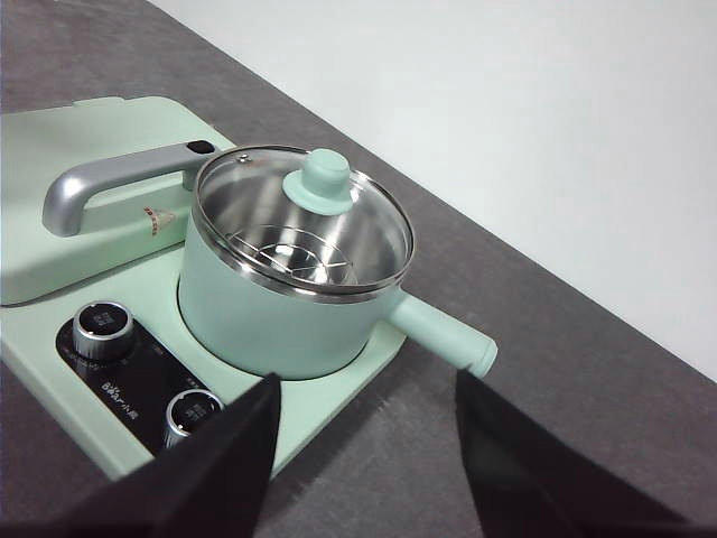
- the mint-green knob real width (centimetres): 4
- the lid at pixel (299, 219) actual length (centimetres): 15
- farther item, the lid at pixel (299, 219) vs the mint-green knob: lid
